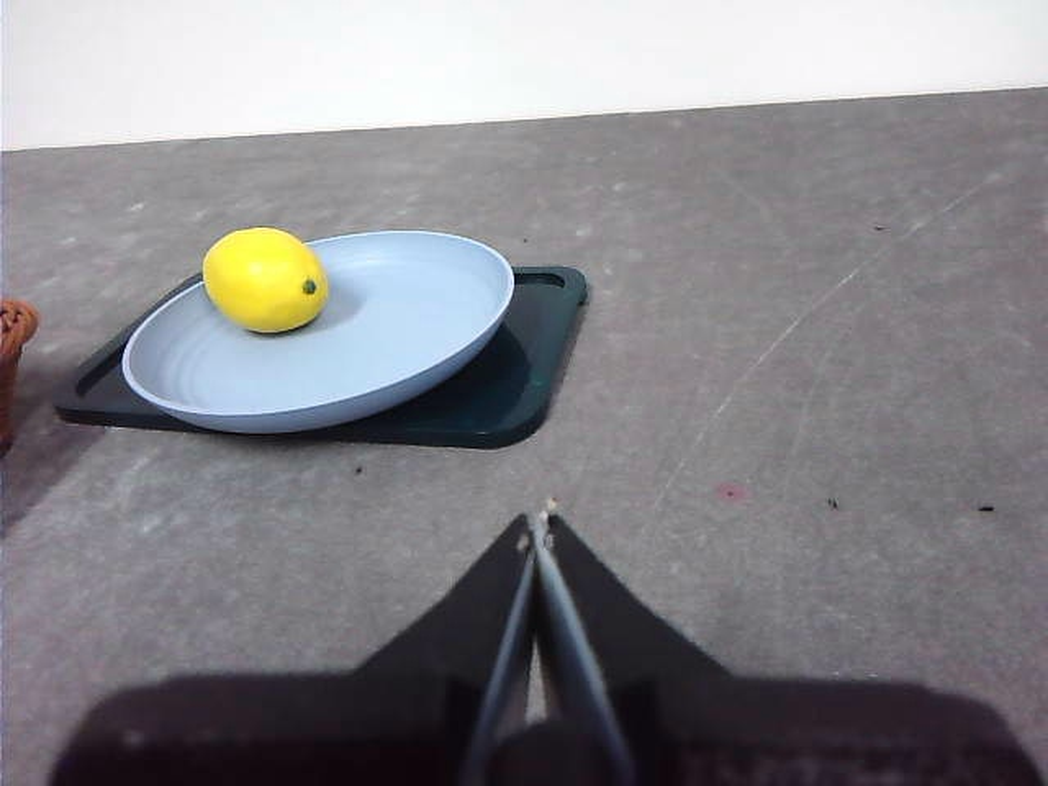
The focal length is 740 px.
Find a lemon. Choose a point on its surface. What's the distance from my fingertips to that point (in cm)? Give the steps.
Where the fingertips would meet: pixel (542, 568), depth ≈ 12.3 cm
Lemon: pixel (264, 277), depth ≈ 38.4 cm
Ahead = object depth - fingertip depth = 38.4 - 12.3 = 26.1 cm
Right of the fingertips ≈ -14.2 cm
Down from the fingertips ≈ -8.9 cm
Straight-line distance = √(ahead² + right² + down²) = √(26.1² + (-14.2)² + (-8.9)²) = 31.0 cm
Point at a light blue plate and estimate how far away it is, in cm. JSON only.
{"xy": [420, 298], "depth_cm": 42.6}
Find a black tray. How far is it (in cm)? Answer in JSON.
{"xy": [493, 402], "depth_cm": 34.5}
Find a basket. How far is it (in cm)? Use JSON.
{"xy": [20, 318], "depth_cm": 34.5}
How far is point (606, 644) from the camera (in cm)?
8.6
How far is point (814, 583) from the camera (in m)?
0.250
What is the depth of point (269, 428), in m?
0.322
